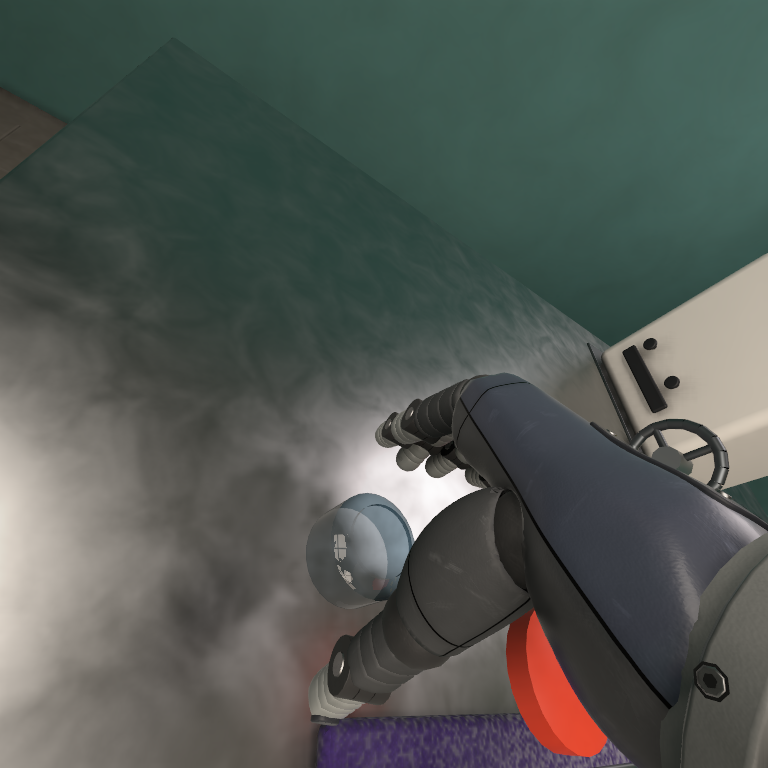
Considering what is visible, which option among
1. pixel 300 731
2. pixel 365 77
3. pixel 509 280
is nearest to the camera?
pixel 300 731

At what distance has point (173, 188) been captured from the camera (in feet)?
1.380

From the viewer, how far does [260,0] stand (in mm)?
1287

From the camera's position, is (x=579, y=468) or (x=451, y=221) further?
(x=451, y=221)

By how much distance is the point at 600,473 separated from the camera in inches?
3.16

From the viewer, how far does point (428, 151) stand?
1.643m

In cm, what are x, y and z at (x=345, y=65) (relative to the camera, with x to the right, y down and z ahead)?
(-13.5, -111.3, 141.9)

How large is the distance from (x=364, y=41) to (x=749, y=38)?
129.8 centimetres

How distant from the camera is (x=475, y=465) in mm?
120

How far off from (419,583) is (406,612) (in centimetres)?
1.2

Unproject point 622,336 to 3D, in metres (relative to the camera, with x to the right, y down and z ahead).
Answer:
(1.458, -0.290, 2.484)

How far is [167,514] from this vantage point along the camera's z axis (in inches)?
10.37

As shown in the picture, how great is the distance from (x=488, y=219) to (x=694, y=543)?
6.632 ft

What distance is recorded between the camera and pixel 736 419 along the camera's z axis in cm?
68.9

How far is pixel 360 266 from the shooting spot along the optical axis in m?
0.557

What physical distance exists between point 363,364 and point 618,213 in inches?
76.13

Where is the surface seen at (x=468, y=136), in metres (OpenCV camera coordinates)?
(0.333, -0.975, 1.600)

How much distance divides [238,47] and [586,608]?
6.039ft

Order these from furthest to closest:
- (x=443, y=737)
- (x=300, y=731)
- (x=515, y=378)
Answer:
1. (x=443, y=737)
2. (x=300, y=731)
3. (x=515, y=378)

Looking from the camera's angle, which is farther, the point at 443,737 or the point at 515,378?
the point at 443,737

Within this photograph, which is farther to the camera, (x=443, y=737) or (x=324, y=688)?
(x=443, y=737)

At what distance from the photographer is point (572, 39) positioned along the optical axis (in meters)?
1.368

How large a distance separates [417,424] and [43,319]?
0.277 m
